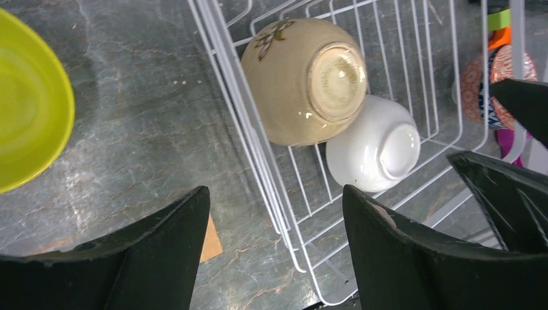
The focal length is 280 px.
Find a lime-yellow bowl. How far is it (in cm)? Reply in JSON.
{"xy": [37, 97], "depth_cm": 19.5}
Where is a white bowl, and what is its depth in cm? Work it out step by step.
Position in the image: (371, 153)
Endpoints: (345, 184), (406, 111)
Apparent size = sqrt((406 - 345)^2 + (184 - 111)^2) = 95 px
Actual size: about 9.8 cm
Distance from the camera = focal length * actual size / apparent size = 280 * 9.8 / 95 = 28.9 cm
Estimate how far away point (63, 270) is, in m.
0.047
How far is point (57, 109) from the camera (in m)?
0.188
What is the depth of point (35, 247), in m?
0.219
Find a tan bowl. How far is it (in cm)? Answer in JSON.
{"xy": [303, 64], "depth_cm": 19.9}
